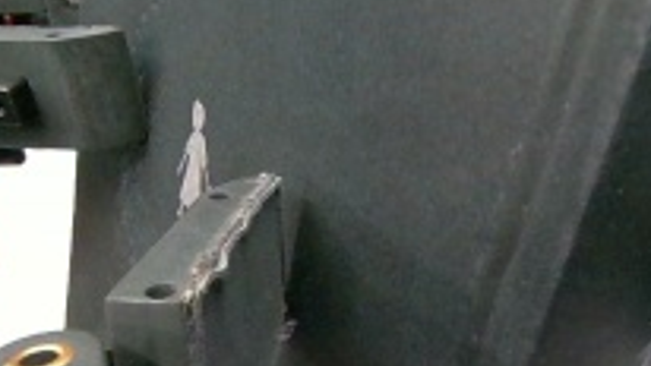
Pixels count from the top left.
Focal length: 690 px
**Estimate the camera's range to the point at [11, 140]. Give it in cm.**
about 15.1 centimeters

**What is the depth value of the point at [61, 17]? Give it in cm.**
about 18.8 centimeters

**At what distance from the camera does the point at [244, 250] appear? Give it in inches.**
about 3.1 inches

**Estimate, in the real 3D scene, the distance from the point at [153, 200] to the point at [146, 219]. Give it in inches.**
about 0.2 inches

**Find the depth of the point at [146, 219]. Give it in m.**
about 0.153 meters

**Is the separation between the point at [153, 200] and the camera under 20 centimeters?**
yes

